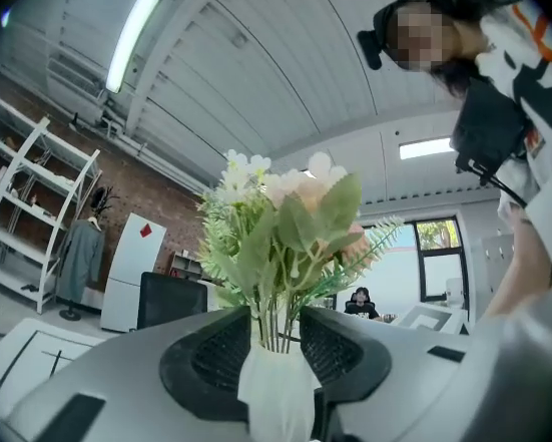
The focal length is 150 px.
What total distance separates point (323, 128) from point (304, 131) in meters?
0.239

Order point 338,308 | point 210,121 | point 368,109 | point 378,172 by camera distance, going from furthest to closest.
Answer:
point 338,308 → point 378,172 → point 210,121 → point 368,109

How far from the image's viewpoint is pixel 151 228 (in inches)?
64.23

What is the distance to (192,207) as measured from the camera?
2740 mm

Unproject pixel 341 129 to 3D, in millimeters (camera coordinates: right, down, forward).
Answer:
(753, -1072, 1558)

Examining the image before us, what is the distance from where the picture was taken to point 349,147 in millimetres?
1824

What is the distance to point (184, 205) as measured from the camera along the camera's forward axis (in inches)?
102.75

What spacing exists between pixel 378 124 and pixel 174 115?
2.532m

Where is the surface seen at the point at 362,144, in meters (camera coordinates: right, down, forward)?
(1.117, -1.008, 1.727)

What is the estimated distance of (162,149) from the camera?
223.8cm

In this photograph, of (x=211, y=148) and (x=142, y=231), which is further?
(x=211, y=148)

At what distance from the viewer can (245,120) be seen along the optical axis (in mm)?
1729

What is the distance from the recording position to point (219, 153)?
2.292 m

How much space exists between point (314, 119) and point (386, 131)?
2.933ft

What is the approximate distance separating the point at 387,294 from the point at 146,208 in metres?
4.495

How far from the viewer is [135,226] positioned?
1.469m

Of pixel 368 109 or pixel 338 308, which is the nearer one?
pixel 368 109

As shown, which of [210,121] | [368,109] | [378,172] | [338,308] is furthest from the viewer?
[338,308]

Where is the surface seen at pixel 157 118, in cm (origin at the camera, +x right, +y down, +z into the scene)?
(-172.2, -153.5, 167.0)

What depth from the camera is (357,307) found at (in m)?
1.942

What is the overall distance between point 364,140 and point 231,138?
178.7 cm

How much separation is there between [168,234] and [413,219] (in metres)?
4.628

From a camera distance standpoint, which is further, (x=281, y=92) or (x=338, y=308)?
(x=338, y=308)
